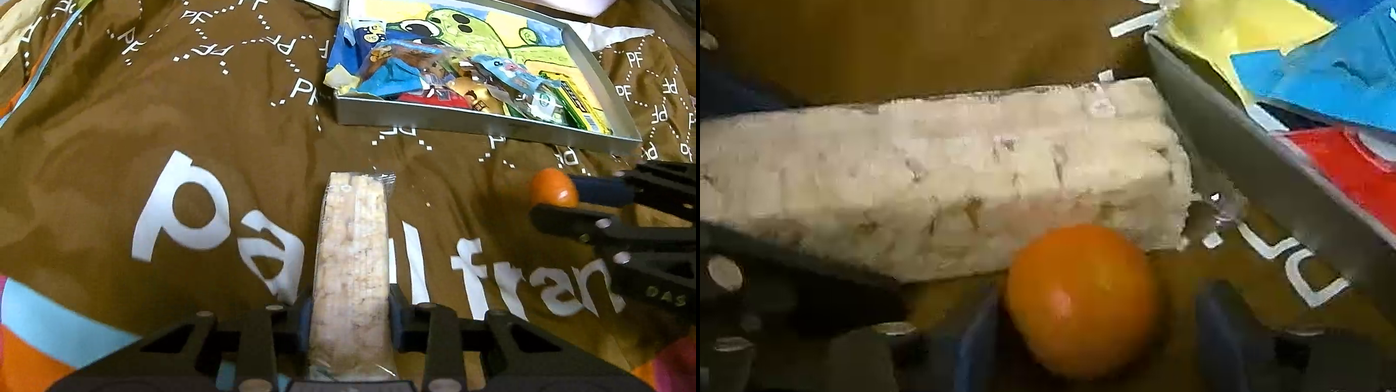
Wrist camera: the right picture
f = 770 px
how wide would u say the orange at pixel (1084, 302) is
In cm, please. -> I'd put it at 3.1cm.
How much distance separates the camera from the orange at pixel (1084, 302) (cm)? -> It's roughly 14.7cm from the lens.
